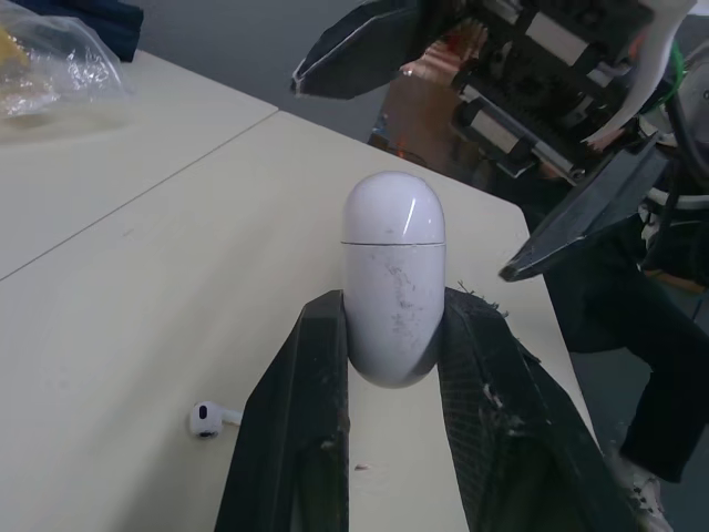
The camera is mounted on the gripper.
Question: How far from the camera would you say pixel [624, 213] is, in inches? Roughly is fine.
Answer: about 4 inches

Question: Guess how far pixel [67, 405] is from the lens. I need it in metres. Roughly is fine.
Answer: about 0.20 metres

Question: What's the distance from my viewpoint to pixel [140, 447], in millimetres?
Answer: about 196 millimetres

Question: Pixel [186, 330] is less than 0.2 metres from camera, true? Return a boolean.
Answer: false

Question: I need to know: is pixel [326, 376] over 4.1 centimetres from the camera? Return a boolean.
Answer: true

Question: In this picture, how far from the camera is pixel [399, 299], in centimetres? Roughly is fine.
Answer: about 8 centimetres

